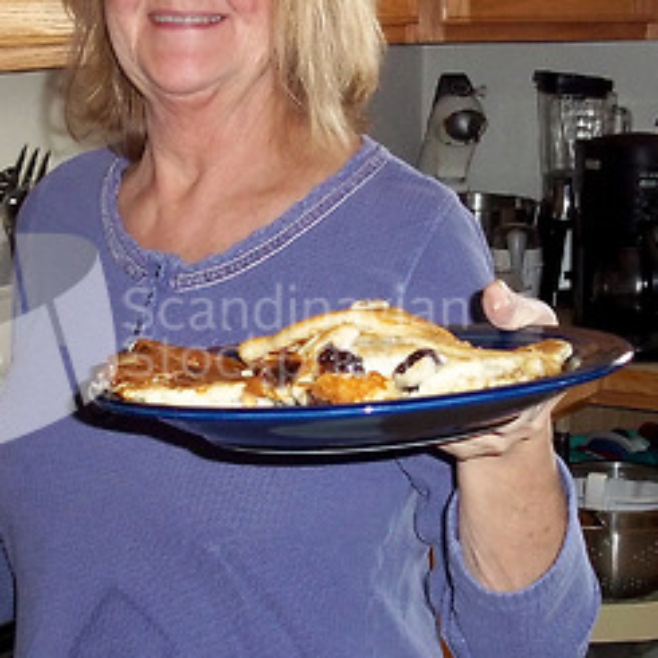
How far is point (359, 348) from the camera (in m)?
0.881
